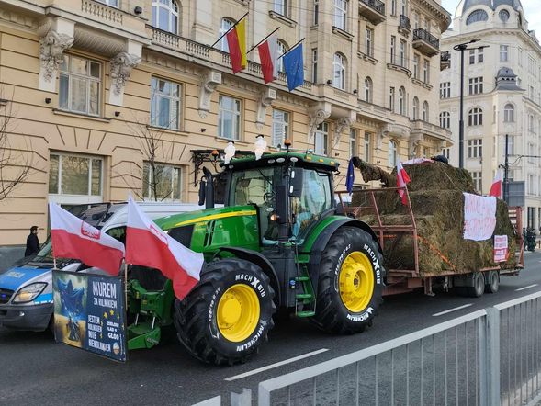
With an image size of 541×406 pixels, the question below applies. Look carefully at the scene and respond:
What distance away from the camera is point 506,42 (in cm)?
6093

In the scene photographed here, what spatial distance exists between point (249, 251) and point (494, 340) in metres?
3.68

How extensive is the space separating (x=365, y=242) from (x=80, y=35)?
11965 mm

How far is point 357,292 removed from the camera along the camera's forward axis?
8588 mm

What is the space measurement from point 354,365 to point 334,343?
17.2 ft

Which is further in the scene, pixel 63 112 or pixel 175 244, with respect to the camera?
pixel 63 112

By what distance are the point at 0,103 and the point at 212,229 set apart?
10.6m

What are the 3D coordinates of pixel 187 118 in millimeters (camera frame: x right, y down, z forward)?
(-3148, -3237, 20125)

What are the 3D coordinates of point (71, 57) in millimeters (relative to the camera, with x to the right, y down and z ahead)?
(-6339, -4632, 16843)

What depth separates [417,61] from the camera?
1455 inches

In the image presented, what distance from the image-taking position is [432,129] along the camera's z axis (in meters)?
36.6

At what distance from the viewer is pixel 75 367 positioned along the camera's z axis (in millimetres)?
6712

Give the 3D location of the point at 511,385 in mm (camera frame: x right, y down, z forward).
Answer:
(2046, 1550, 4465)

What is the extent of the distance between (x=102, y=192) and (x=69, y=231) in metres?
11.8

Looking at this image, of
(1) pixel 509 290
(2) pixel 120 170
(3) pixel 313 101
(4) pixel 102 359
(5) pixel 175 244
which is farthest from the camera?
(3) pixel 313 101

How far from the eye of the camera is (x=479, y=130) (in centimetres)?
6373

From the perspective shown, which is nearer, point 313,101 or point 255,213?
point 255,213

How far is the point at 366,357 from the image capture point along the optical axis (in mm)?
2860

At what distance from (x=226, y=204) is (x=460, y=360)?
5312 mm

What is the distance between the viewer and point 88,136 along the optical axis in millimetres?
16963

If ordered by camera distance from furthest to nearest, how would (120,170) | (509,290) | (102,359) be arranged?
(120,170) → (509,290) → (102,359)

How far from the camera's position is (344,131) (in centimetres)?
2803

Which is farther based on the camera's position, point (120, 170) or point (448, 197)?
point (120, 170)
